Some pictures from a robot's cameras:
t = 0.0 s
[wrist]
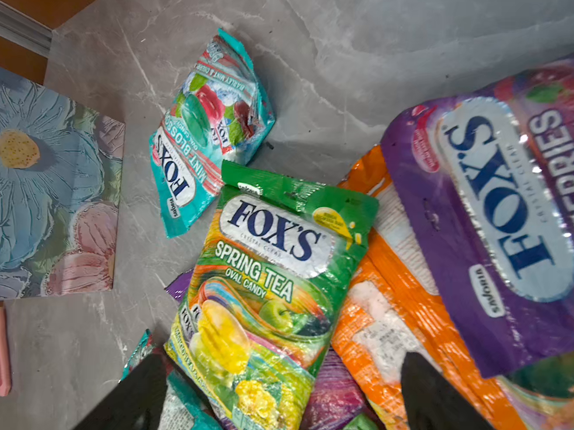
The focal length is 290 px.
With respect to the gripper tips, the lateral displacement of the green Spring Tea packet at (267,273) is 0.7 centimeters to the left.
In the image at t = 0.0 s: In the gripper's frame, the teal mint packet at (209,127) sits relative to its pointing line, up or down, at 2.1 centimeters up.
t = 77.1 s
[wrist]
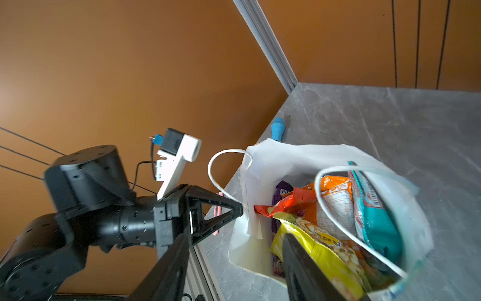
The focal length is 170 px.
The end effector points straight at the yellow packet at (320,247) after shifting 10.3 centimeters to the right and 10.3 centimeters down.
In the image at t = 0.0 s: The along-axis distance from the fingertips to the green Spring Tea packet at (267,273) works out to 9.0 centimeters.
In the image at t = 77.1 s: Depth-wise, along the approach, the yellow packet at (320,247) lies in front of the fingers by 6.4 centimeters.
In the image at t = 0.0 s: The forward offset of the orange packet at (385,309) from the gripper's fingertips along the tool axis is 6.1 centimeters.
